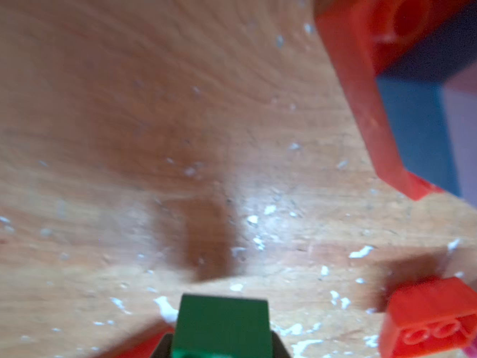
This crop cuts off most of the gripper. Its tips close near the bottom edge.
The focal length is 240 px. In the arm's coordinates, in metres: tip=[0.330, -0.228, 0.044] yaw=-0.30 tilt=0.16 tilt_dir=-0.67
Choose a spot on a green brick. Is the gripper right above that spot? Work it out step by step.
Green brick: at (222, 319)
Spot straight below the gripper: (216, 343)
Offset right in the picture ~ 0.002 m
Offset up in the picture ~ 0.015 m
Picture right, in the arm's axes = (cos(yaw), sin(yaw)) = (cos(-0.30), sin(-0.30)) = (0.955, -0.296)
Picture up, in the arm's axes = (-sin(yaw), cos(yaw)) = (0.296, 0.955)
Move = offset right * picture right + offset up * picture up = 0.002 * (0.955, -0.296) + 0.015 * (0.296, 0.955) = (0.006, 0.014) m
New position = tip + move = (0.330, -0.228) + (0.006, 0.014) = (0.336, -0.214) m
Length of the move = sqrt(0.006**2 + 0.014**2) = 0.015 m
Lined up (within 0.02 m)? 0.015 < 0.02, so yes
